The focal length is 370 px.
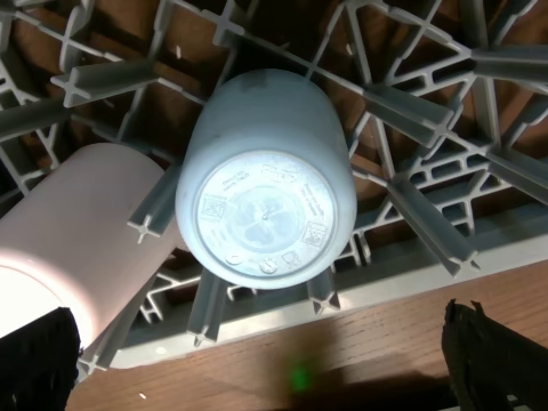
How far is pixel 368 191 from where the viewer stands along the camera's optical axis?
8.88 inches

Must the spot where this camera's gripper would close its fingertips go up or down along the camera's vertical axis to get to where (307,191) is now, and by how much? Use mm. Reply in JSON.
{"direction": "up", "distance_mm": 39}

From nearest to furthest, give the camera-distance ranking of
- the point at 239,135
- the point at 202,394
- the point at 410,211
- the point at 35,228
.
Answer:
the point at 239,135 → the point at 35,228 → the point at 410,211 → the point at 202,394

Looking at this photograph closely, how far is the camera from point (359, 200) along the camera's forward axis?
229mm

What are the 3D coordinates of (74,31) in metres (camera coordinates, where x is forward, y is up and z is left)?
(0.172, 0.084, 0.096)

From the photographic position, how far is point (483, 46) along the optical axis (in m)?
0.179

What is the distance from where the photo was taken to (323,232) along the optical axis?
0.115m

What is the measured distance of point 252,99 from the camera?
0.130 m

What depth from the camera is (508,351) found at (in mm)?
72

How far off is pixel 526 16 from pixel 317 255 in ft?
0.544

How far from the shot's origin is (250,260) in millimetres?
118

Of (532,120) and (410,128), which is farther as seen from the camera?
(532,120)

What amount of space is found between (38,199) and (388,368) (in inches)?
10.37

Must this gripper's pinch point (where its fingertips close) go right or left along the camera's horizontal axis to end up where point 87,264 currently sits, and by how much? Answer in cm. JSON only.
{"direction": "left", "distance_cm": 6.3}

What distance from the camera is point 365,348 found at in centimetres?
27.8

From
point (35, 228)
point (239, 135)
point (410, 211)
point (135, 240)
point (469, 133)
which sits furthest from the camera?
point (469, 133)

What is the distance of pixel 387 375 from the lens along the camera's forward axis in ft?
0.949

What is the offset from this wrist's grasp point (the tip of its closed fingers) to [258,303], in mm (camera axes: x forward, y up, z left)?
(136, -27, 4)

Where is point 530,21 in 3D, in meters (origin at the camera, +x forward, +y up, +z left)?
(0.185, 0.089, -0.124)

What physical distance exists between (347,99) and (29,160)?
0.624ft

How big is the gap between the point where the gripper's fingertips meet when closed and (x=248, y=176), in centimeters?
4.5

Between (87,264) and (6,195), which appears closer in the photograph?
(87,264)

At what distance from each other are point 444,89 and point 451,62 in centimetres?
1.4

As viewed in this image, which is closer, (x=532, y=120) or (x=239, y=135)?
(x=239, y=135)

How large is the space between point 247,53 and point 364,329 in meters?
0.203

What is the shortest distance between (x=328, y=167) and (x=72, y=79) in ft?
0.273

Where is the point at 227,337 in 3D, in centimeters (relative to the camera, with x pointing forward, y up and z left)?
(23.3, -8.3, 3.0)
